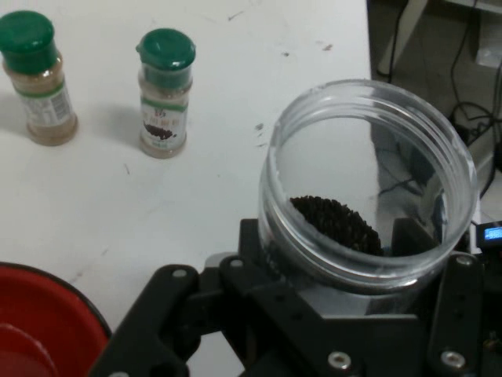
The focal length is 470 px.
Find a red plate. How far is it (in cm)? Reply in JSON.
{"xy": [55, 333], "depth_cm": 27.5}
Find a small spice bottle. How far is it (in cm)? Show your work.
Position in the image: (32, 56)
Endpoints: (14, 84), (62, 71)
Size in pixels = √((62 - 14)² + (84 - 71)²) = 50 px
True size ≈ 3.2 cm
Distance = focal length × true size / size in pixels = 470 × 3.2 / 50 = 30.1 cm
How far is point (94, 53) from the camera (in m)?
0.437
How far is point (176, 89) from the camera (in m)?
0.326
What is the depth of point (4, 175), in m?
0.361
